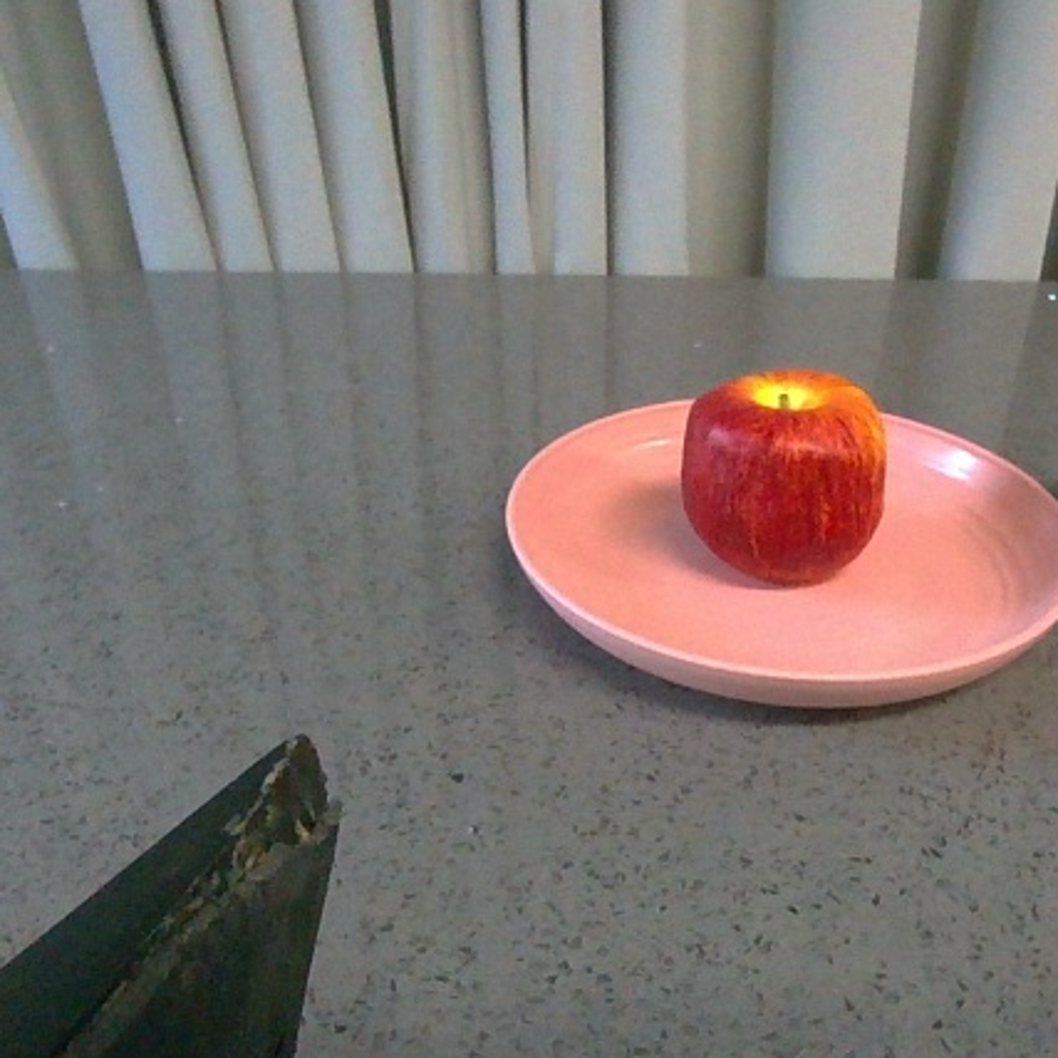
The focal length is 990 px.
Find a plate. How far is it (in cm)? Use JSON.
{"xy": [967, 576], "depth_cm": 34.8}
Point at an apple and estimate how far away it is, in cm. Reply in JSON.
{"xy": [786, 447], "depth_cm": 30.8}
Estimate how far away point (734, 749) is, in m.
0.277
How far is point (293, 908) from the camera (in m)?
0.089
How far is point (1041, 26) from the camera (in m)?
0.631
